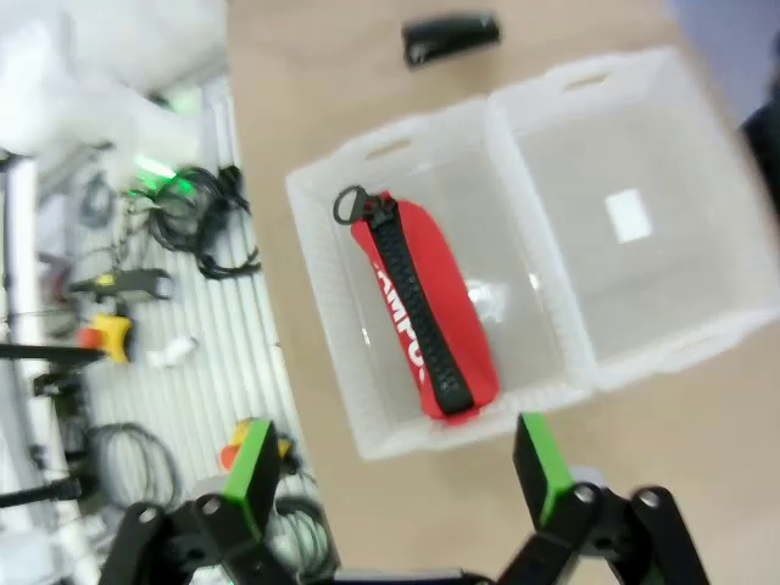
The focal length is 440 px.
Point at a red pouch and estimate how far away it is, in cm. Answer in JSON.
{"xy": [423, 289], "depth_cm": 36.0}
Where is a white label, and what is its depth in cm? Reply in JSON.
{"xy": [627, 210], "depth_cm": 40.4}
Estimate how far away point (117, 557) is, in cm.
7.2
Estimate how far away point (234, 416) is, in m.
0.651
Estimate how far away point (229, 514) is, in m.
0.091
